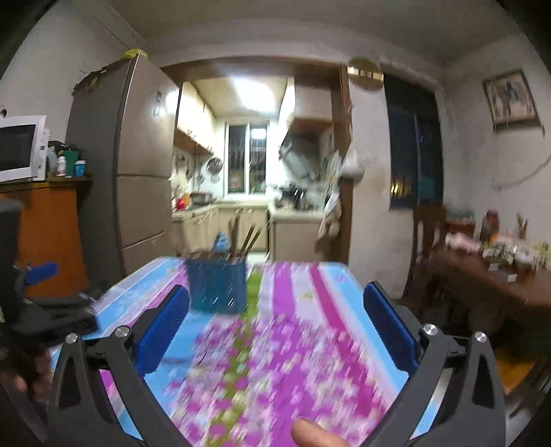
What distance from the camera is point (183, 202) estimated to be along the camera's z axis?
247.0cm

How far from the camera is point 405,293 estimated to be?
1.715m

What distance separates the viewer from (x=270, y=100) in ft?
8.901

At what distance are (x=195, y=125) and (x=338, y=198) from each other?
2.007 m

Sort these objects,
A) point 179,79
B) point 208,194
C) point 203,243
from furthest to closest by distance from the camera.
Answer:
point 208,194, point 203,243, point 179,79

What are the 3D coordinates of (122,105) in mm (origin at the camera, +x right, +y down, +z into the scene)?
(-776, -616, 710)

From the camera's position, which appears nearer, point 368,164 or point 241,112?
point 368,164

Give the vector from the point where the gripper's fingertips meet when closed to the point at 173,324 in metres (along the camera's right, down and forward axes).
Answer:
(-0.052, 0.012, -0.042)

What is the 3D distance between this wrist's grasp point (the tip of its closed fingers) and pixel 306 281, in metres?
0.567

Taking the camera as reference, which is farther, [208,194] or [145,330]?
[208,194]

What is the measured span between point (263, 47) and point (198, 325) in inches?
76.54

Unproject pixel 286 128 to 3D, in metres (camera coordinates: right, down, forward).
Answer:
(0.103, -1.135, 2.241)

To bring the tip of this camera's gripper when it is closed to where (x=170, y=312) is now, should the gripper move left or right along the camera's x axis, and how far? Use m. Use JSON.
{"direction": "left", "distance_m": 0.053}

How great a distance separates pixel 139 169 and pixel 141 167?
1.4 cm

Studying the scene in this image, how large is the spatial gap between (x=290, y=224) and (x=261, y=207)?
1.506 metres

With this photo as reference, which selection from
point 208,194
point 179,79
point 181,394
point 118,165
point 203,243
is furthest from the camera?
point 208,194

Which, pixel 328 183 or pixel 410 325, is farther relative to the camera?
pixel 328 183

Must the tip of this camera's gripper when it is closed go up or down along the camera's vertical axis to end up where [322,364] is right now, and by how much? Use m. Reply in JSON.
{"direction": "down", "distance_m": 0.208}

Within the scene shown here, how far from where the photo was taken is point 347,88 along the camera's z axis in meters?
1.398

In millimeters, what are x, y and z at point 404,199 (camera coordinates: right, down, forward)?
(1163, -255, 1668)

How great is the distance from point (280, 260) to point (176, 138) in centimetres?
185.1

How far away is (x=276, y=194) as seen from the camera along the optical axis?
3.669 metres

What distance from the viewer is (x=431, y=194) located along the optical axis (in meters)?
1.753

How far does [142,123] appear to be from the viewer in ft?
2.938

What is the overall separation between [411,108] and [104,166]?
99.08 inches

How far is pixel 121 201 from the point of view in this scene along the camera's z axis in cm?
82.1

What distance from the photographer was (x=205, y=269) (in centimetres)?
44.4
